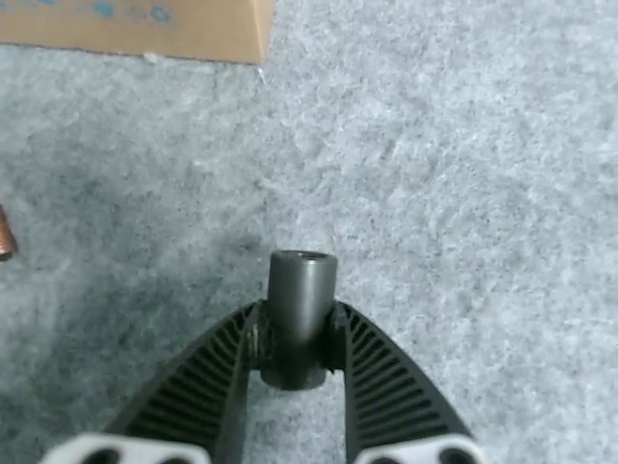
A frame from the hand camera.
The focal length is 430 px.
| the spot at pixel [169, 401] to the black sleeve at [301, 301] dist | 0.039 m |
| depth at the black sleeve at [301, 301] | 0.111 m |
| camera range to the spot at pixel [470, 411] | 0.147 m |
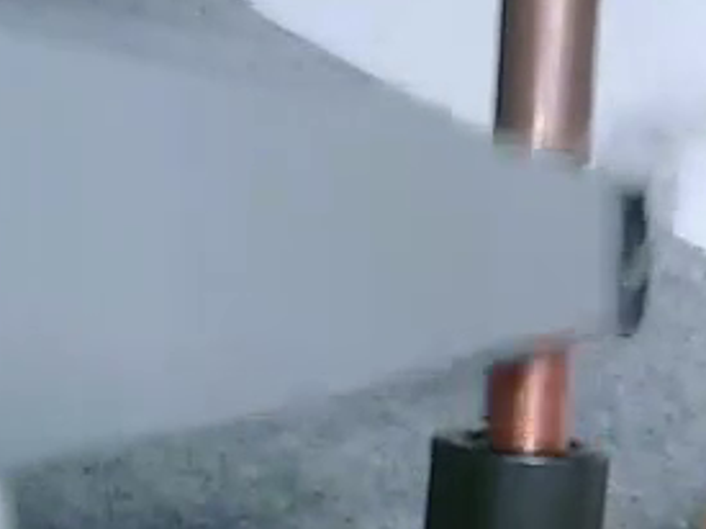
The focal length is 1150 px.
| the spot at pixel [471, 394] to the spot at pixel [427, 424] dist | 0.025 m |
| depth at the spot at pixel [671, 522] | 0.327 m |
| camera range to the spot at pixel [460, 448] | 0.112 m |
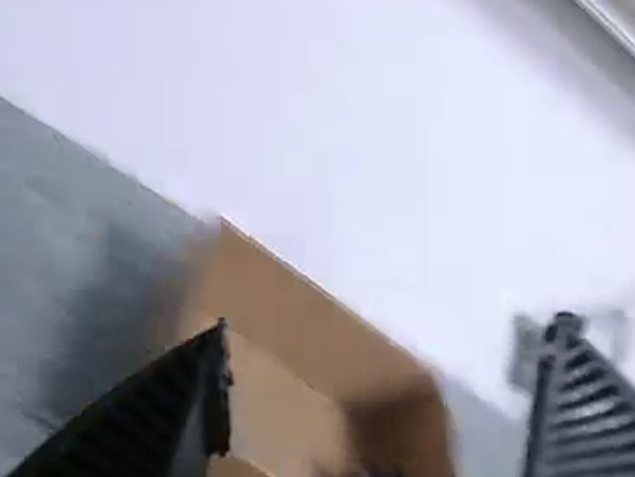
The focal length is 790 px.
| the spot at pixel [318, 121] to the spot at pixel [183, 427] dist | 0.378 m |
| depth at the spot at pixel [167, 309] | 0.355 m |
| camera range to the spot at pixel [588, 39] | 0.462 m |
